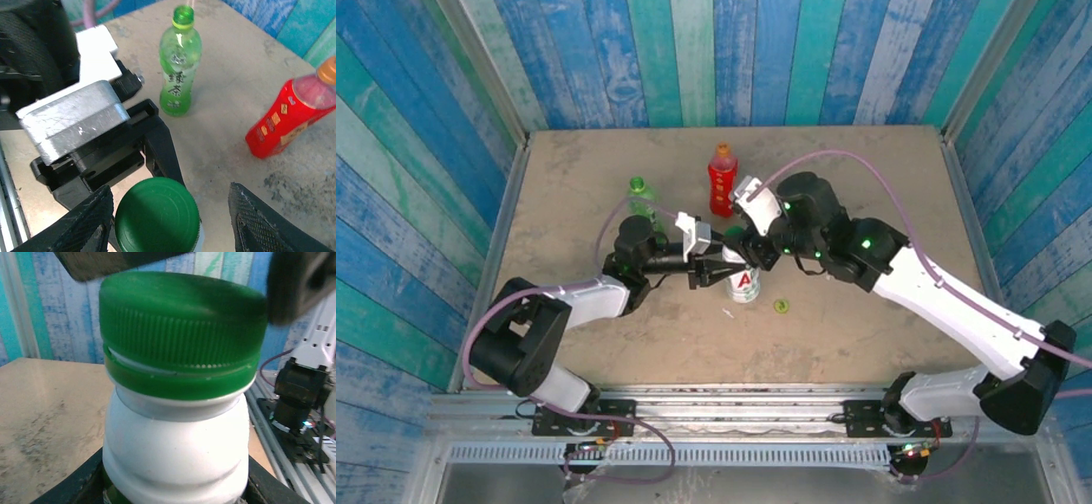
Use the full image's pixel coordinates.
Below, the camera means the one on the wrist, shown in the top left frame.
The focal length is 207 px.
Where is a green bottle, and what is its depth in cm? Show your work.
Position in the image: (178, 73)
Endpoints: (159, 58), (200, 58)
Size in pixels = 200 − 159 = 41 px
Actual size ≈ 6.3 cm
Distance from the camera = focal length × actual size / size in pixels = 207 × 6.3 / 41 = 31.8 cm
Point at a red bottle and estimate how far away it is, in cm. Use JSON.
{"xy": [286, 118], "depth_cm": 28.6}
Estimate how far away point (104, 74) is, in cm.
10.5
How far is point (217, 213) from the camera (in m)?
0.350
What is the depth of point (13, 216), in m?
0.346
